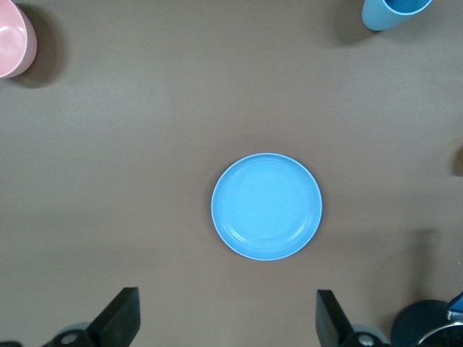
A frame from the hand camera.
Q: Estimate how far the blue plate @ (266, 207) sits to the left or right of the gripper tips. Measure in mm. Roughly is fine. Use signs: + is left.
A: -45
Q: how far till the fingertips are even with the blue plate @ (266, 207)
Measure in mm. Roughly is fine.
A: 393
